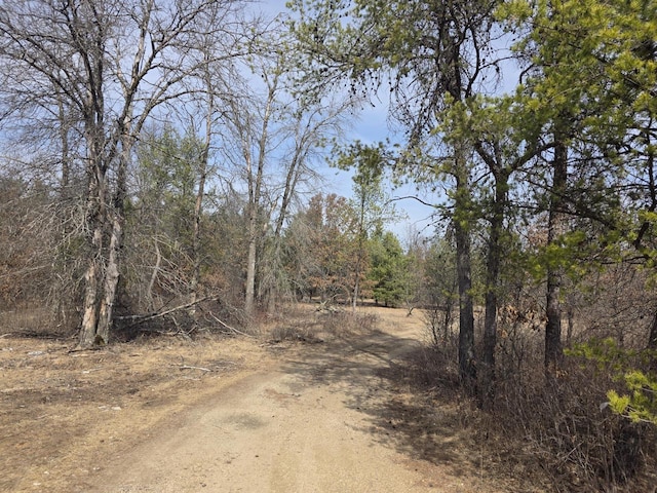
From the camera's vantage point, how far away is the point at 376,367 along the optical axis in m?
11.6

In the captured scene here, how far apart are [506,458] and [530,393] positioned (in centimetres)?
113

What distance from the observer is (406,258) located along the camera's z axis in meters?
40.4

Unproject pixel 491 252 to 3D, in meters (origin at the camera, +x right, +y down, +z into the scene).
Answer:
(2.62, 0.09, 6.45)

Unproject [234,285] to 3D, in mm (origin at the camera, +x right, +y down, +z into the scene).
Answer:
(-4161, 1706, 17719)

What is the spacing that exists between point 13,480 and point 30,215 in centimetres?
710

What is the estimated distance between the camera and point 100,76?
9.87 m

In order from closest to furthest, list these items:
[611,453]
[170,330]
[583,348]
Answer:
[583,348], [611,453], [170,330]

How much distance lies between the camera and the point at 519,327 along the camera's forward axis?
24.7 feet

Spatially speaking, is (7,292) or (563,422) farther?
(7,292)

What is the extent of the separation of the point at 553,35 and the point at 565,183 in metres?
1.96

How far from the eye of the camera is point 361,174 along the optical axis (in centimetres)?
729

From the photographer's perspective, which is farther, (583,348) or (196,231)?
(196,231)

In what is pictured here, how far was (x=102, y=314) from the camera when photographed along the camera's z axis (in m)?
10.4

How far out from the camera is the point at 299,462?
4961 mm

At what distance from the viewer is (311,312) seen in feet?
73.4

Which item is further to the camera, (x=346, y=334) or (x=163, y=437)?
(x=346, y=334)

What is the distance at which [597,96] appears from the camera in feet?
11.2

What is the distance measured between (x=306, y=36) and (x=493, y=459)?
752cm

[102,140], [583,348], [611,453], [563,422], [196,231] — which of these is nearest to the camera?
[583,348]

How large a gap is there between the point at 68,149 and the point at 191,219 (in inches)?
253

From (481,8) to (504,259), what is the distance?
4.46 meters

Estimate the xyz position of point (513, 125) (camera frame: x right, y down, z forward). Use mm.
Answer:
(1825, -1188, 3939)
